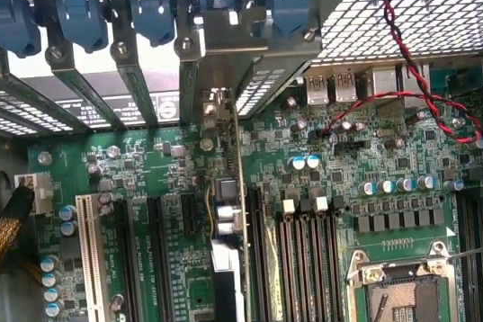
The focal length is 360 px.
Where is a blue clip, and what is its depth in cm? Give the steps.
Location: (81, 15)
Edge pixels: (59, 19), (100, 9)
Size in the image = sqrt((100 - 59)^2 + (19 - 9)^2) = 42 px
Physical size ≈ 1.1 cm
Distance = focal length * physical size / size in the image = 360 * 1.1 / 42 = 9.4 cm
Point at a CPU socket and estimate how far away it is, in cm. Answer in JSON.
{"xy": [401, 311], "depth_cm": 23.4}
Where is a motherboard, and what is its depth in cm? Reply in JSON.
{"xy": [190, 159], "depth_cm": 22.4}
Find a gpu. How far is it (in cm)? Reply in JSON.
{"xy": [228, 276], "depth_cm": 13.3}
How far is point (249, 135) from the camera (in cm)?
22.7
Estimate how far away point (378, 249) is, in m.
0.23
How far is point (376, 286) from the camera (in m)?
0.23
